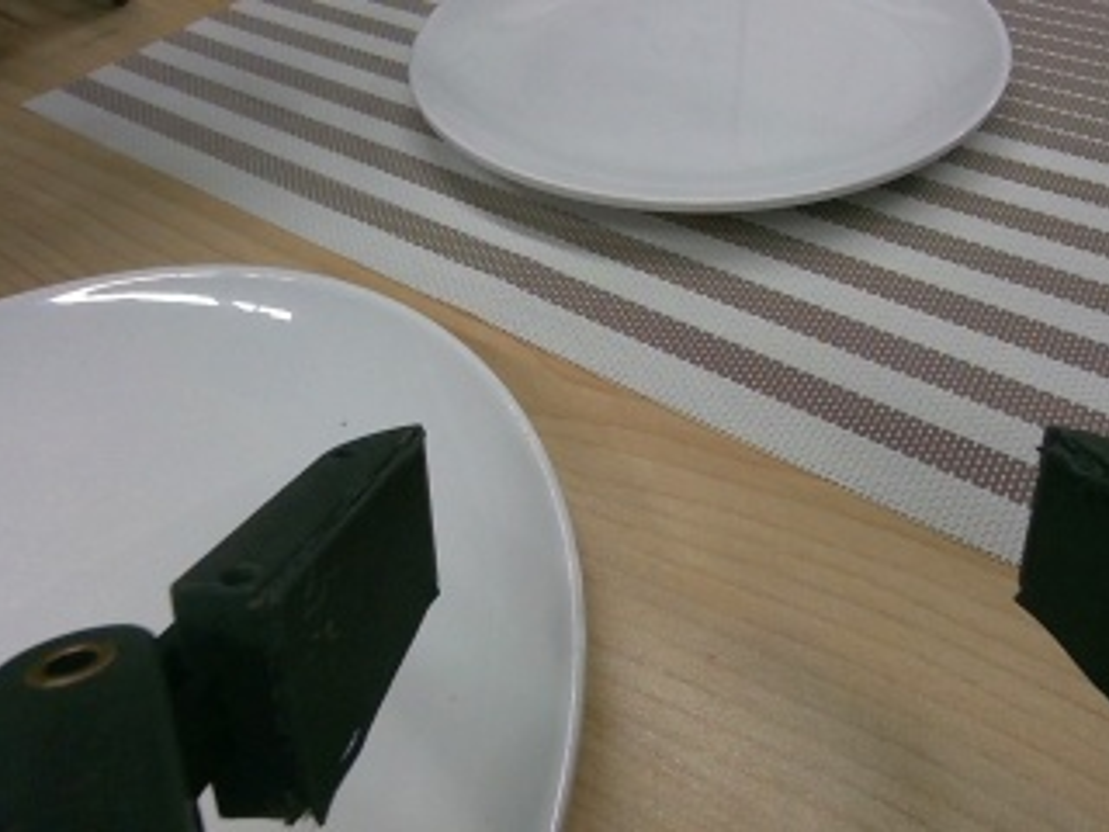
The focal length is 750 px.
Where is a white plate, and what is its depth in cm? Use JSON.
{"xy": [667, 105], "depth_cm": 25.6}
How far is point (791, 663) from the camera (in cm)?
14.1
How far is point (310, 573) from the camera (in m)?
0.065
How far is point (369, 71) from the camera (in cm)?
28.7
